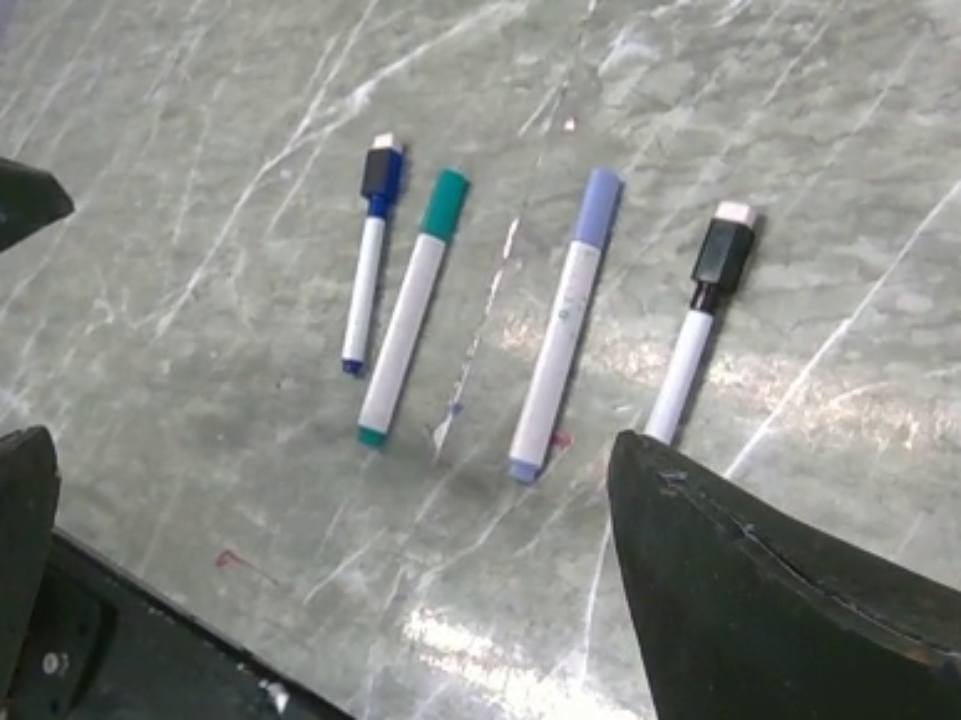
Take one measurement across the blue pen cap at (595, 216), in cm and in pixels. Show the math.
True size: about 3.0 cm
Edges: (587, 243), (610, 169)
Size in the image = sqrt((610 - 587)^2 + (243 - 169)^2) = 77 px
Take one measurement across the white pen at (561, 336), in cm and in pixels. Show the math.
True size: about 12.4 cm
Edges: (520, 481), (610, 168)
Size in the image = sqrt((610 - 520)^2 + (481 - 168)^2) = 326 px
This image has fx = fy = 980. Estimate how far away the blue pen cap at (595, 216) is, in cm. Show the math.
Depth = focal length * true size / size in the image = 980 * 3.0 / 77 = 38.2 cm
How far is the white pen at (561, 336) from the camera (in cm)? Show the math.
Depth = focal length * true size / size in the image = 980 * 12.4 / 326 = 37.3 cm
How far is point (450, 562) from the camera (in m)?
0.378
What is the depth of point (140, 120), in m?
0.593
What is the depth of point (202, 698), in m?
0.433
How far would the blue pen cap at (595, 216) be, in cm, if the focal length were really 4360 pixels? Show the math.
Depth = focal length * true size / size in the image = 4360 * 3.0 / 77 = 169.9 cm
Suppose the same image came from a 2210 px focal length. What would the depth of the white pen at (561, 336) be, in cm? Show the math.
Depth = focal length * true size / size in the image = 2210 * 12.4 / 326 = 84.1 cm
